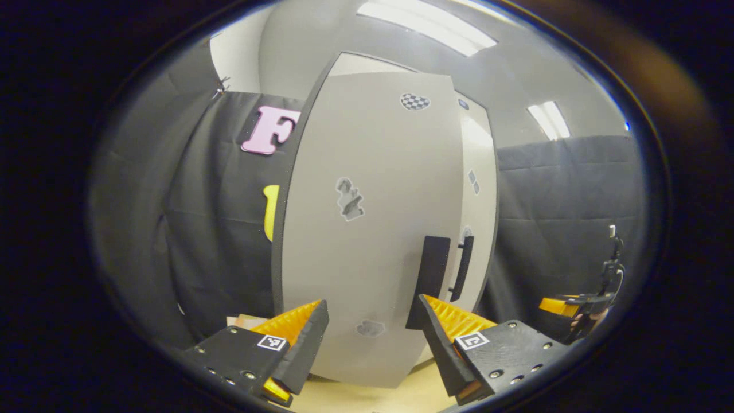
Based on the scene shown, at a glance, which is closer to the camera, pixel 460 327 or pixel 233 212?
pixel 460 327

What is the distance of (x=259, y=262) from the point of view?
2.463ft

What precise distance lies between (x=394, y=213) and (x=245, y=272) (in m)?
0.85

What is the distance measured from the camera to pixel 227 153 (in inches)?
28.38

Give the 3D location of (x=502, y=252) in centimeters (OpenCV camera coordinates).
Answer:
(97.4, 35.7, 102.9)

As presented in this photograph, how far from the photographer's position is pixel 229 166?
2.378 feet

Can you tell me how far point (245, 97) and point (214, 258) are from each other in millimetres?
1123

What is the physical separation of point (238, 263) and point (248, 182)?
463 millimetres

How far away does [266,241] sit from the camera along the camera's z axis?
794mm

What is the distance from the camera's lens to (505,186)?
1150mm

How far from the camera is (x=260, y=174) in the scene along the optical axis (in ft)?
2.69

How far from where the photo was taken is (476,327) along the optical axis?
76 mm

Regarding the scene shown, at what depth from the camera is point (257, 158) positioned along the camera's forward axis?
2.675ft

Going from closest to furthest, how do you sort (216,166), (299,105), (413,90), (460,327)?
(460,327), (413,90), (216,166), (299,105)

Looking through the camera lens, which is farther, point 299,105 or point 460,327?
point 299,105

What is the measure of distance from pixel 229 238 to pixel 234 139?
60.4cm

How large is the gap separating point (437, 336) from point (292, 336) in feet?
0.29

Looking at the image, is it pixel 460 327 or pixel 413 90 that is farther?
pixel 413 90

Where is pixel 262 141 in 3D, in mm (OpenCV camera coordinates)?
(-586, -426, 838)

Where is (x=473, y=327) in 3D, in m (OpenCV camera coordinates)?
(0.066, 0.085, 0.077)

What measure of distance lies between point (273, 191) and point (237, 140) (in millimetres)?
411

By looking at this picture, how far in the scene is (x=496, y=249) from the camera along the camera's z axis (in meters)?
1.08

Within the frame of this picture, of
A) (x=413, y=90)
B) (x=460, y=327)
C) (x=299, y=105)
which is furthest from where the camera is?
(x=299, y=105)
